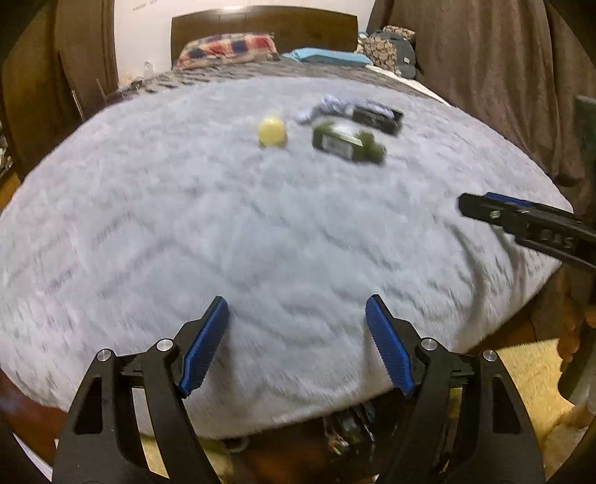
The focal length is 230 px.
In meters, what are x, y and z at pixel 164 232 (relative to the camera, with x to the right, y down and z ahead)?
(-0.097, -0.005, 0.146)

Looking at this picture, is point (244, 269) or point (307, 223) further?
point (307, 223)

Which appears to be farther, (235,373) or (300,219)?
(300,219)

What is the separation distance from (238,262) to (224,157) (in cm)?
13.5

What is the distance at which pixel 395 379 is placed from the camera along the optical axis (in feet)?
0.224

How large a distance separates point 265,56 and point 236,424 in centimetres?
159.5

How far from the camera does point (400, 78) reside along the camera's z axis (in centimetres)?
112.0

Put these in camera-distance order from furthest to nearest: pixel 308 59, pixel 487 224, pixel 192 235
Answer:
pixel 308 59, pixel 487 224, pixel 192 235

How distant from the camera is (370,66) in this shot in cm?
126.5

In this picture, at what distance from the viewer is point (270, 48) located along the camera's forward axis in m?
1.053

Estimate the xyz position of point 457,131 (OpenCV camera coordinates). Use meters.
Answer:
(0.392, -0.268, 0.420)

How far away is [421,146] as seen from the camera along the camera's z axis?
11.06 inches

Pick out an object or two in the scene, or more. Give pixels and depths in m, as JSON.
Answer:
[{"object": "grey blanket", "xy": [186, 231], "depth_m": 0.150}]

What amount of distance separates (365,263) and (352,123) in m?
0.260

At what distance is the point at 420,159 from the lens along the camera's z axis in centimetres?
24.9

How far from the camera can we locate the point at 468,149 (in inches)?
12.32

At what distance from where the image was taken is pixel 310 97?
0.412 metres

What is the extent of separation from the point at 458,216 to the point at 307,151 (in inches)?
6.73
